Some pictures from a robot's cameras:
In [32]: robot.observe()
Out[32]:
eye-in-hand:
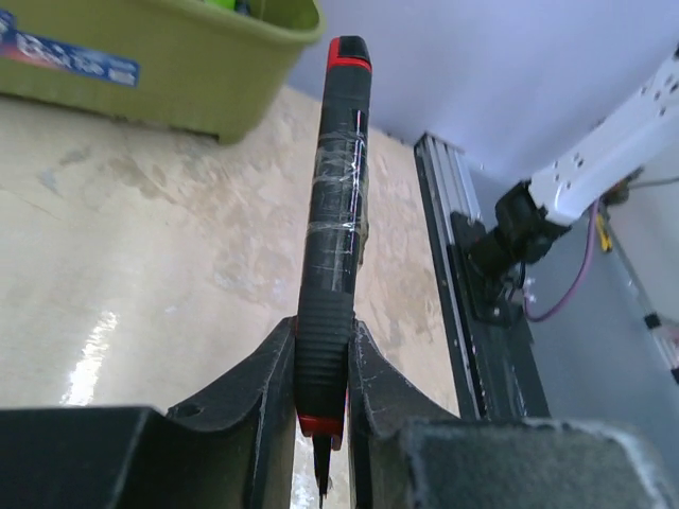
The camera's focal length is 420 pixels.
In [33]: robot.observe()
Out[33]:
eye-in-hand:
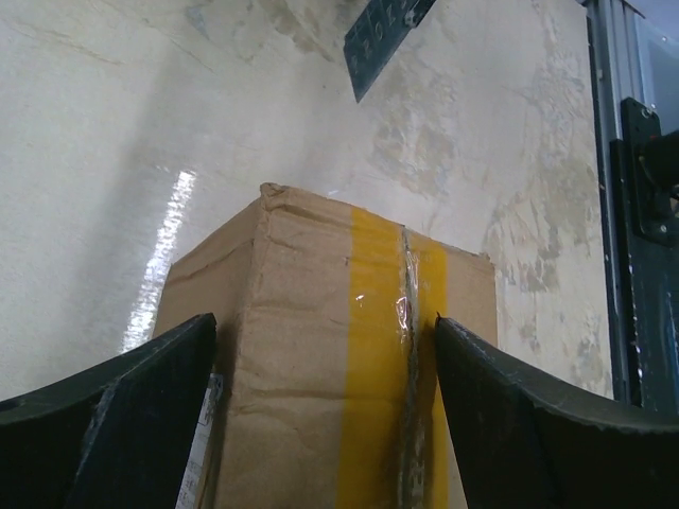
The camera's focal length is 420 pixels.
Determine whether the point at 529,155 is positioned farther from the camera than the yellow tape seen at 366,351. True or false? true
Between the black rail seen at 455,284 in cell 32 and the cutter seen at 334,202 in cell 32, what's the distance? roughly 48.9 centimetres
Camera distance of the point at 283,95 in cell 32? roughly 62.8 centimetres
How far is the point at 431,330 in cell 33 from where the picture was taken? roughly 15.0 centimetres
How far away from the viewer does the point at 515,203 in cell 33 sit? roughly 40.8 centimetres
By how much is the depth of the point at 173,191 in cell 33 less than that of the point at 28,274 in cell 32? 5.4 centimetres
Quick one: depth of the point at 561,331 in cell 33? roughly 39.2 centimetres
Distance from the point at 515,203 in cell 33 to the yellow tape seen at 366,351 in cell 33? roughly 33.0 centimetres
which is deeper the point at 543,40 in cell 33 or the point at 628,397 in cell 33 the point at 543,40 in cell 33
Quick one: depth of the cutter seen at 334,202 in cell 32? roughly 13.3 centimetres
